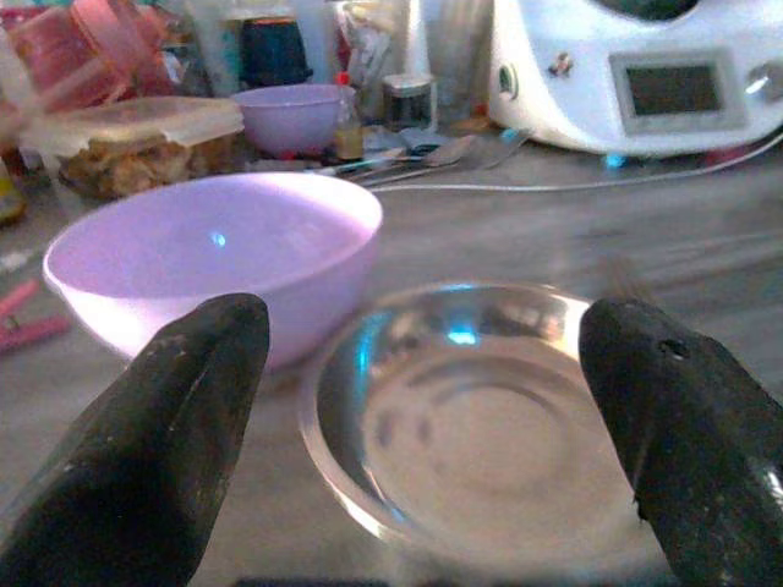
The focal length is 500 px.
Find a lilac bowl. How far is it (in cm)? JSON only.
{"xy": [219, 259], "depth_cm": 25.2}
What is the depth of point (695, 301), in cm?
25.6
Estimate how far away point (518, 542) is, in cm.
13.8
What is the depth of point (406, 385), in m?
0.196
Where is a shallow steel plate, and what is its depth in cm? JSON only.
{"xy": [471, 416], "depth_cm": 18.8}
